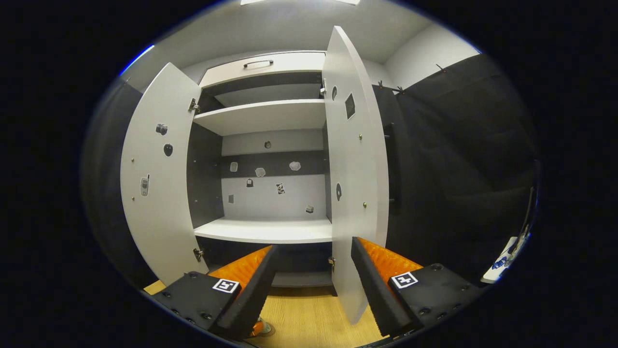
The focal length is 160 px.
(1) What is the depth value of the spot at 383,171?
Solution: 6.0 inches.
(2) Out of the spot at 415,91 and the spot at 329,63, which one is the farther away?
Solution: The spot at 415,91.
(3) 10 inches — is the spot at 336,221 closer than that to the camera?
Solution: No.
(4) So how far away from us is the spot at 213,210 in this picture?
Solution: 22.7 inches.
(5) Please compute the straight-line distance between the spot at 213,210 and the spot at 211,125.
Solution: 16.1 inches.
(6) Which is the far one, the spot at 419,94 or the spot at 211,125?
Solution: The spot at 419,94.
